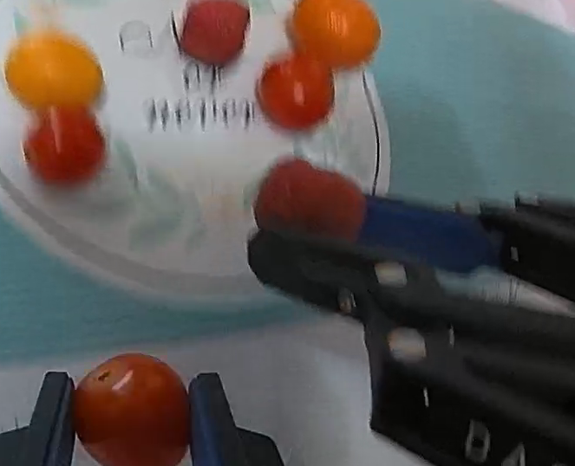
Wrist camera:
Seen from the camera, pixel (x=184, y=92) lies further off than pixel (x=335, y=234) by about 7.1 cm.
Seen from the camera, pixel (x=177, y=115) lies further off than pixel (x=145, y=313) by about 3.9 cm.
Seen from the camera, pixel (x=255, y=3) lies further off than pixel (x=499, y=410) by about 19.3 cm.
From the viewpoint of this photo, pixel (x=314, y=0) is 24.0 cm away.
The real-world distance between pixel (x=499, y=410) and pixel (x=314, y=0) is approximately 21.5 cm.
